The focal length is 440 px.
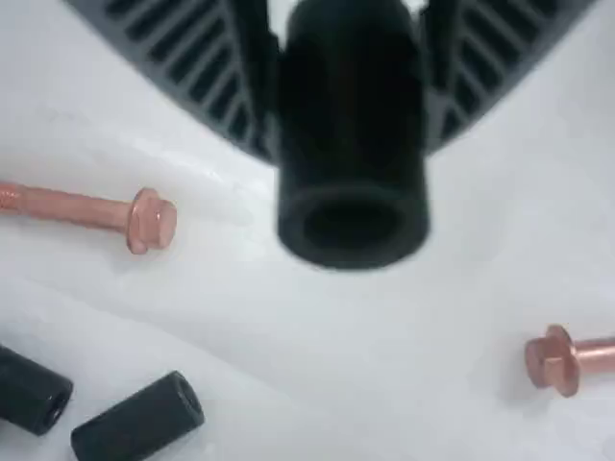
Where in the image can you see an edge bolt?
(567, 360)

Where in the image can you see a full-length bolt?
[97,214]

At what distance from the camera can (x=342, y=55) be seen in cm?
8.7

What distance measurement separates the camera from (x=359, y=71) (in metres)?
0.085

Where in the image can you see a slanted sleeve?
(139, 418)

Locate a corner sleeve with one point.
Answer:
(29, 398)
